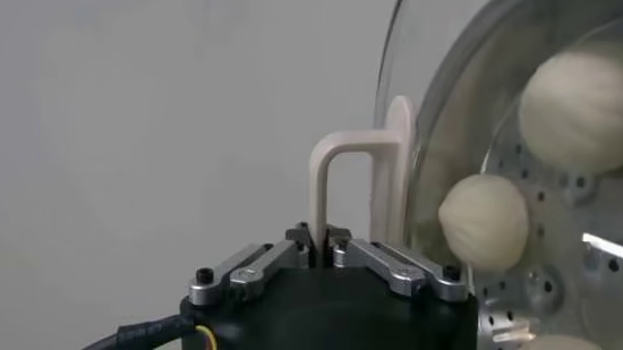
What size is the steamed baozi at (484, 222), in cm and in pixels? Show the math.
True size ≈ 7.4 cm
Opposite edges: (484, 175), (484, 271)
Apparent size = 271 - 175 = 96 px
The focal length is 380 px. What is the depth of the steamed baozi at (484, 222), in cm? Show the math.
Depth = focal length · true size / apparent size = 380 · 7.4 / 96 = 29.3 cm
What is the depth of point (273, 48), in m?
0.53
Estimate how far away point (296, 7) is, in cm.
52.0
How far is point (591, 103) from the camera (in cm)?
19.4
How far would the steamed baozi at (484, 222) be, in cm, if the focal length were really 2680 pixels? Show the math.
Depth = focal length · true size / apparent size = 2680 · 7.4 / 96 = 206.6 cm
